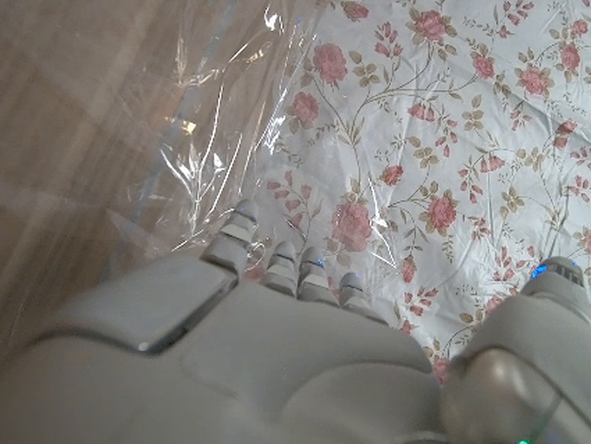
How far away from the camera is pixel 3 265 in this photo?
0.171 metres

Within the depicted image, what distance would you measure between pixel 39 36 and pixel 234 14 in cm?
17.9

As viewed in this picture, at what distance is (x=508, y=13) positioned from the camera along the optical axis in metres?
0.576

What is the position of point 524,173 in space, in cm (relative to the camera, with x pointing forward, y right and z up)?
(57.2, 48.4, 9.7)

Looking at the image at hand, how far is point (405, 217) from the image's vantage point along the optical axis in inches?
22.36

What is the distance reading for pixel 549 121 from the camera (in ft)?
1.868

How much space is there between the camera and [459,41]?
1.877 feet

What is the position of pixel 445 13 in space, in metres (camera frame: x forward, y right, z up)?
(0.575, 0.297, 0.382)

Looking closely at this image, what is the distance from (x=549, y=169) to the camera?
574 millimetres

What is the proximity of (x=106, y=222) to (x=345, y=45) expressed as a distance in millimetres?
504

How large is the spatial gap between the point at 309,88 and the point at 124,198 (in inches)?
16.37

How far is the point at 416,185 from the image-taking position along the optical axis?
57.5 cm

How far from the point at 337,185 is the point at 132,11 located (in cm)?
41.8

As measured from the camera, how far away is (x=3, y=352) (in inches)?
7.52

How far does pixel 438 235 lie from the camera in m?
0.557

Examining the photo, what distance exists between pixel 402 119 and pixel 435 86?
0.299 feet

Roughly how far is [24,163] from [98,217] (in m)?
0.062

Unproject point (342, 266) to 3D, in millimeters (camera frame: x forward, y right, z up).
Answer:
(554, 89, -75)
